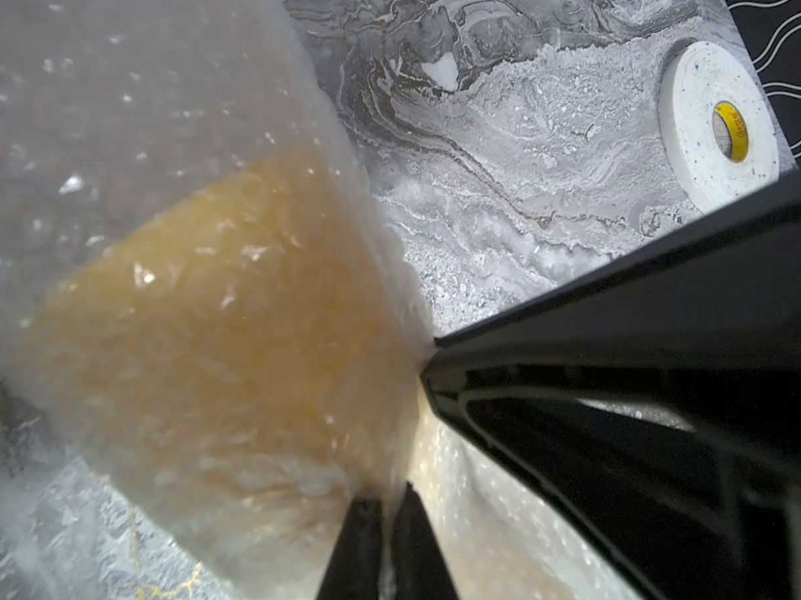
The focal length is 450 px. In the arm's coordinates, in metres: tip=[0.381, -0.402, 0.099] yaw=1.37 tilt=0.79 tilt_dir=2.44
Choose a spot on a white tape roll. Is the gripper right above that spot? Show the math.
White tape roll: pixel (718, 118)
Where the gripper would land: (297, 458)
Gap right in the image ≈ 0.296 m
Gap up in the image ≈ 0.197 m
Image right, in the arm's axes = (cos(yaw), sin(yaw)) = (cos(1.37), sin(1.37)) = (0.199, 0.980)
Image up, in the arm's axes = (-sin(yaw), cos(yaw)) = (-0.980, 0.199)
Move = gap right · image right + gap up · image up = 0.296 · (0.199, 0.980) + 0.197 · (-0.980, 0.199) = (-0.134, 0.329) m
Goal = tip + move = (0.381, -0.402) + (-0.134, 0.329) = (0.247, -0.073) m
Distance to move = √((-0.134)² + 0.329²) = 0.355 m
Lined up (within 0.02 m)? 0.355 ≥ 0.02, so no
